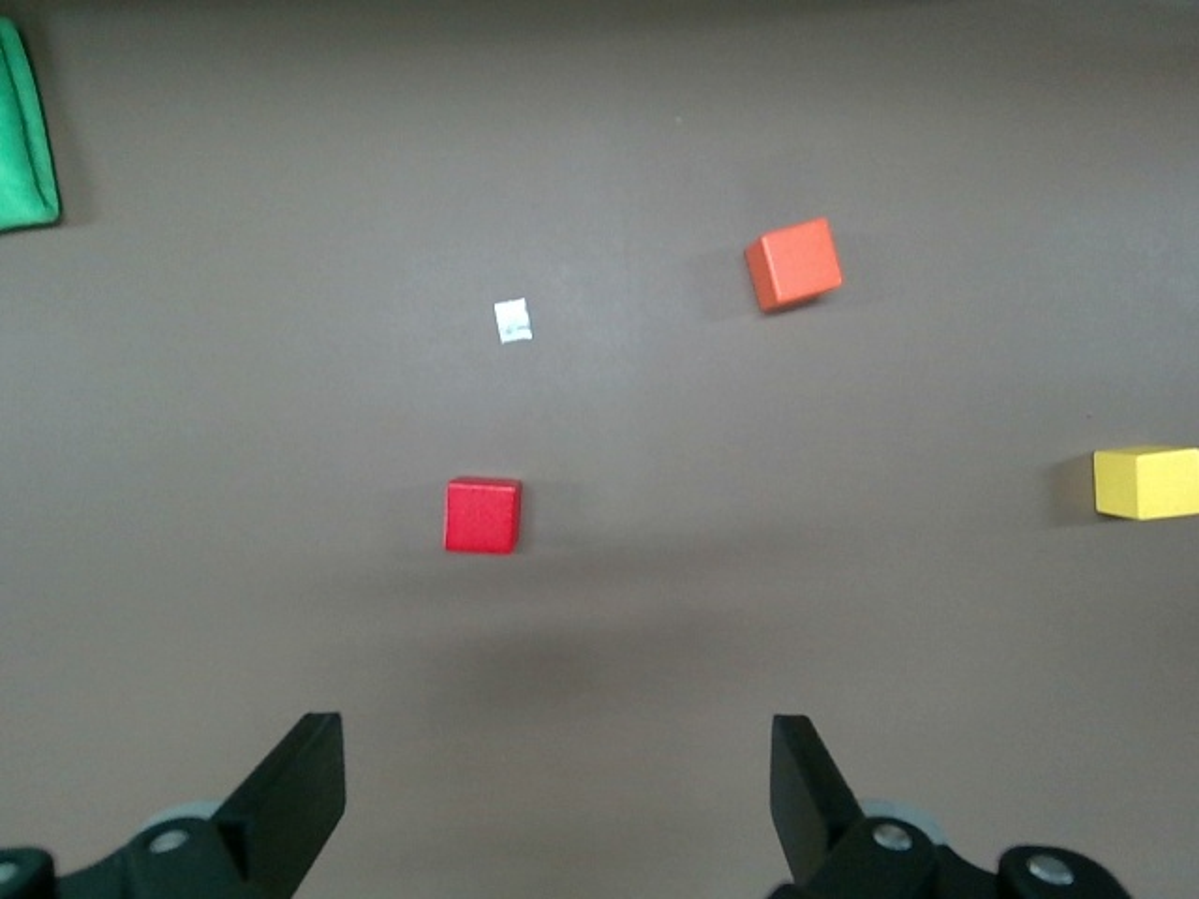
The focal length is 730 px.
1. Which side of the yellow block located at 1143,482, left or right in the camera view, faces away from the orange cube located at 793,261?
right
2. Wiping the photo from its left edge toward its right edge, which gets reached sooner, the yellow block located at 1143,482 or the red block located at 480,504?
the red block
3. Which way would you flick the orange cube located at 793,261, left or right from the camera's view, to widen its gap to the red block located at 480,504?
right
